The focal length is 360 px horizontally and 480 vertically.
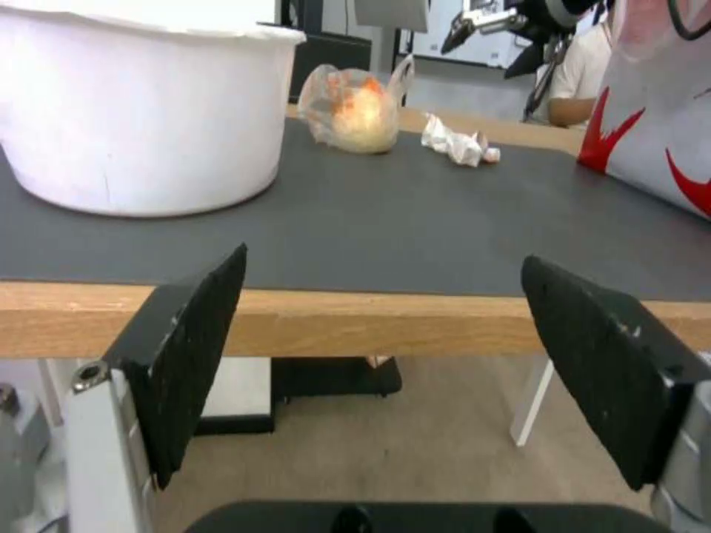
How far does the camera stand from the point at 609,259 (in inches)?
11.09

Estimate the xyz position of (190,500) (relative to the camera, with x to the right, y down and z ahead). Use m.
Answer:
(-0.423, 0.451, 0.930)

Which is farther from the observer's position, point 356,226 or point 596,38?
point 596,38

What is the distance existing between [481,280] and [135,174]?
8.47 inches

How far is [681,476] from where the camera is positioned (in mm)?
74

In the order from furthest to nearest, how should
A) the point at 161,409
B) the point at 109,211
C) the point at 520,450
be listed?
the point at 520,450 → the point at 109,211 → the point at 161,409

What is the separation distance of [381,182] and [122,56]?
0.225 meters

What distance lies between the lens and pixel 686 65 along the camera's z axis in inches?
15.01

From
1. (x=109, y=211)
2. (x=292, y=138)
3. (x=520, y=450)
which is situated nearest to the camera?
(x=109, y=211)

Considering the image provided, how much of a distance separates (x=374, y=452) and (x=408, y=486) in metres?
0.126

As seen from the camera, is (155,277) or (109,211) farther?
(109,211)

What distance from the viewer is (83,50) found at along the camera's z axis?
175 millimetres

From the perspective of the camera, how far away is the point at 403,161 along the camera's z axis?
42.5 cm

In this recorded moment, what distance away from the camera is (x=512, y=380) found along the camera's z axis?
1439 mm

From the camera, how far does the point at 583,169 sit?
1.756 feet

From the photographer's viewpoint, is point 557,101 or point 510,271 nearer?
point 510,271

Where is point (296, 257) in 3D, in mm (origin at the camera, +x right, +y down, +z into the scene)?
(-35, -5, 220)

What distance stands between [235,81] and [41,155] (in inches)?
4.42

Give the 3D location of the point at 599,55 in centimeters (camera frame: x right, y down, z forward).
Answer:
(131.6, -86.1, 191.4)

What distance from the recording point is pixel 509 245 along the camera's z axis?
0.277 m

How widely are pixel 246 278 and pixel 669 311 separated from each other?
266 millimetres

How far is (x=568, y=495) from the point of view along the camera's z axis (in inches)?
43.27

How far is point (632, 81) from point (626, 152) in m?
0.067
